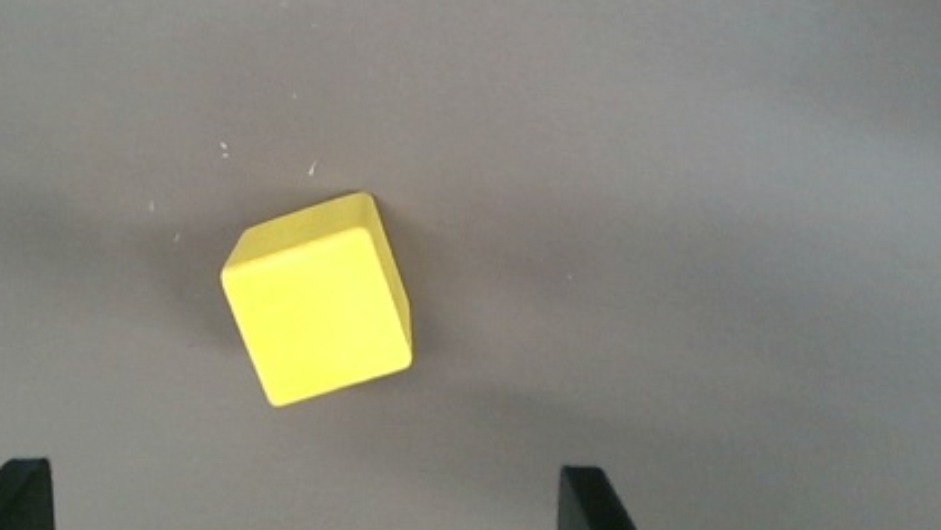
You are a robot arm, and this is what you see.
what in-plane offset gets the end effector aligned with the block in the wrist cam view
left: 0.6 centimeters, up: 1.2 centimeters
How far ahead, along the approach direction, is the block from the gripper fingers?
about 10.6 centimeters
